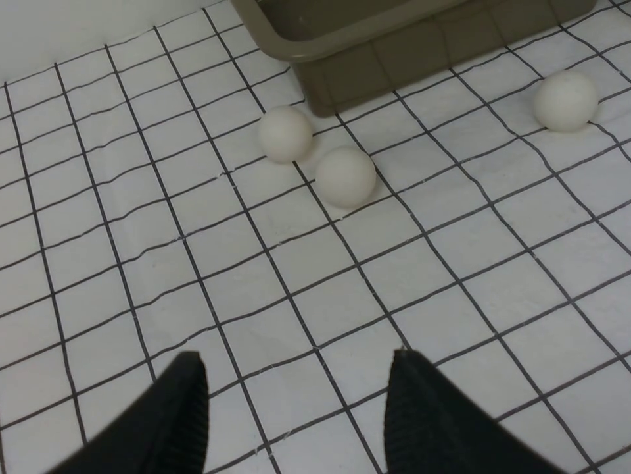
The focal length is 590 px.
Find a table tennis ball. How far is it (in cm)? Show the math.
Location: (284, 129)
Edges: (276, 107), (294, 160)
Size in the image = √((294 - 276)² + (160 - 107)²) = 56 px
True size ≈ 3.9 cm
Distance = focal length × true size / size in the image = 590 × 3.9 / 56 = 41.1 cm
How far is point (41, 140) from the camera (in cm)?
49.1
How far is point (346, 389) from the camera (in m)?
0.34
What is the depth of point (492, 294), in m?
0.36
